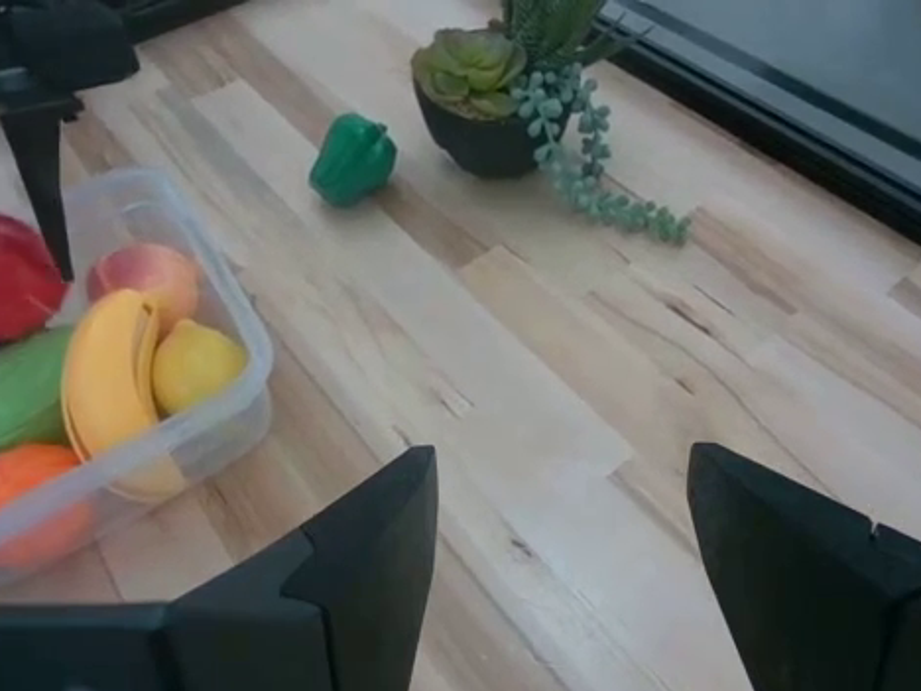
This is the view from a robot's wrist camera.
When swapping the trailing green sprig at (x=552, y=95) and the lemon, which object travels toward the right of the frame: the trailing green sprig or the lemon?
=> the lemon
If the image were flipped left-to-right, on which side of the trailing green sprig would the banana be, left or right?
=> right
